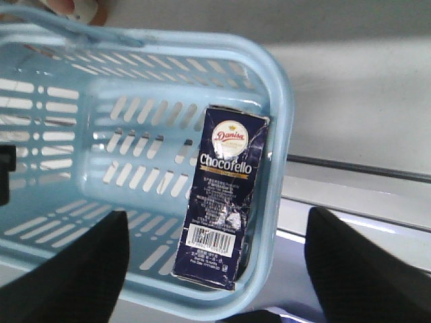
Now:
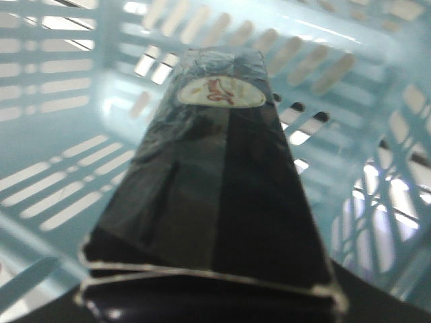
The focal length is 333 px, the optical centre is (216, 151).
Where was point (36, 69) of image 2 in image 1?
[38, 152]
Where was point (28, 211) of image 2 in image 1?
[41, 239]
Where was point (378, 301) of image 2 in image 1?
on the gripper
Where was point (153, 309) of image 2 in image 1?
on the gripper
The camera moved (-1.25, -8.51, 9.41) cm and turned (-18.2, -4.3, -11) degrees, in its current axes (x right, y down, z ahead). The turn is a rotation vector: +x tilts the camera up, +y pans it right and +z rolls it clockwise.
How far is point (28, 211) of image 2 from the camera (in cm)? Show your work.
In image 1: (41, 239)
Lens distortion: small
With the camera's turn undone = (41, 239) rotated by (18.2, 4.3, 11) degrees = (71, 100)
Parallax in y = 100 − 211 = -111 px
Pixels from centre = 100 − 151 = -51 px
Depth = (focal length × move down − pixels from centre × move ahead) / parallax = (333 × (-8.51) − (-51) × 9.41) / (-111) = (-2833.83 − (-479.91)) / (-111) = -2353.92 / (-111) = 21.2 cm
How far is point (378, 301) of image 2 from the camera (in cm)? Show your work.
In image 1: it moves with the camera, so can't triangulate
Depth ≈ 6.5 cm
